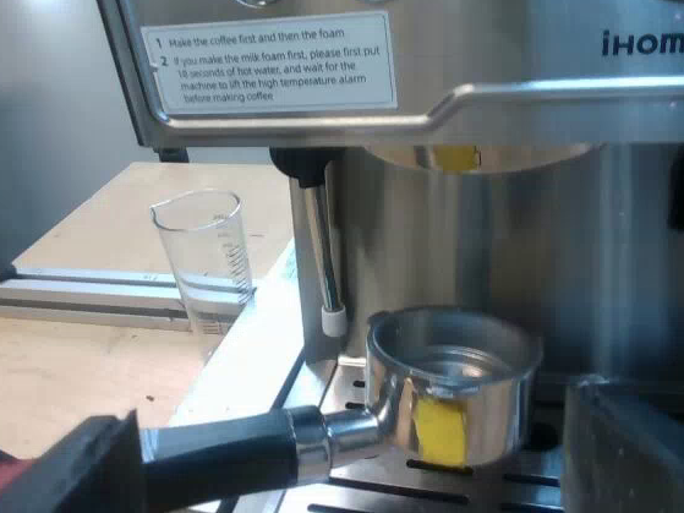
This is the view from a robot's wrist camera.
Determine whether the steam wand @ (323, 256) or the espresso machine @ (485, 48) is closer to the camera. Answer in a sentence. Between the steam wand @ (323, 256) and the espresso machine @ (485, 48), the one that comes first in depth is the espresso machine.
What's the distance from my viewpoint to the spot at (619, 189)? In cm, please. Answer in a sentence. Seen from the camera, the spot at (619, 189) lies at a depth of 31.3cm.
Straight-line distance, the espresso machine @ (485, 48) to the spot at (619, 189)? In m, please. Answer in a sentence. The actual distance between the espresso machine @ (485, 48) and the spot at (619, 189) is close to 0.150m.
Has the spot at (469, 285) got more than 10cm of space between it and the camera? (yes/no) yes
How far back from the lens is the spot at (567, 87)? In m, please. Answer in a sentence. The distance from the camera to the spot at (567, 87) is 0.188m.
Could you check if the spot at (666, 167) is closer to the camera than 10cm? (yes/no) no
